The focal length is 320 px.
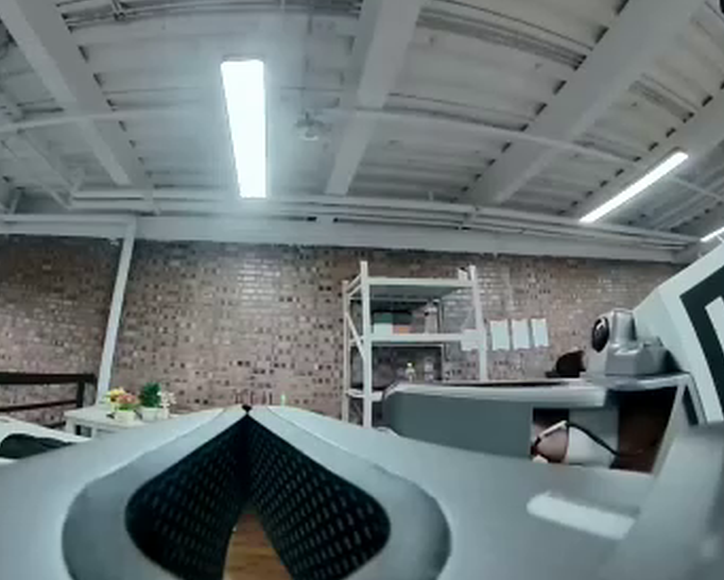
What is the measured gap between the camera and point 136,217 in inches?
103.20

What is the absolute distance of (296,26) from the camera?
4.699 feet

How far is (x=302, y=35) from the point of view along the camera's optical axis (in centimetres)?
149.8

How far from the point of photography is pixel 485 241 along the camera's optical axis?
369.7cm

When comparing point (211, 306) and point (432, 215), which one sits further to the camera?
point (432, 215)

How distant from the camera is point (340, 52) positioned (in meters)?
1.67

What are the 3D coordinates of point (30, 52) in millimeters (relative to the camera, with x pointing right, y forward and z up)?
(-1581, 768, 1232)

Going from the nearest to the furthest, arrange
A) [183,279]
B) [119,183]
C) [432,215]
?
[119,183] → [183,279] → [432,215]

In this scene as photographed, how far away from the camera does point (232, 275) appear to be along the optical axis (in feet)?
9.21

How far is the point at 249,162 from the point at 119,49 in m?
1.12

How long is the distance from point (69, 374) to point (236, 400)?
1.43 metres

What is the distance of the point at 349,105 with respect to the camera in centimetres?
179.5

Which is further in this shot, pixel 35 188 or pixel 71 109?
pixel 35 188

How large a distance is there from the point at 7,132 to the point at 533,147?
4250 mm

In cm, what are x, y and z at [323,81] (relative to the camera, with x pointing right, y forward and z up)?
(-17.5, 187.1, 136.1)

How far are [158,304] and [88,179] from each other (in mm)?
1567

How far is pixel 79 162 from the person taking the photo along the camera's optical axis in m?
2.07

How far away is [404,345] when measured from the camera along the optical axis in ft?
9.80

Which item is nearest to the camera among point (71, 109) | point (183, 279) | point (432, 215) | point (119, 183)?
point (71, 109)

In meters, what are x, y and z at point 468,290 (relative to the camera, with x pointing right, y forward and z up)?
(1.097, 3.469, -0.010)

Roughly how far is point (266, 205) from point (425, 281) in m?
1.48

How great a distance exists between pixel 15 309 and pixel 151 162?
7.064 ft
